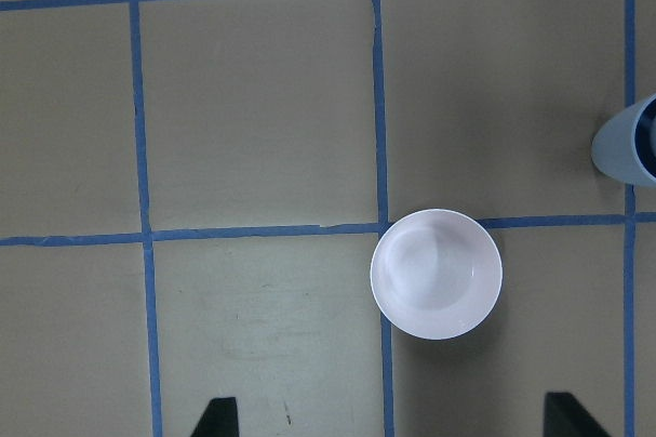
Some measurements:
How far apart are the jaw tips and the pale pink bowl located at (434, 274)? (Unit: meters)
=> 0.345 m
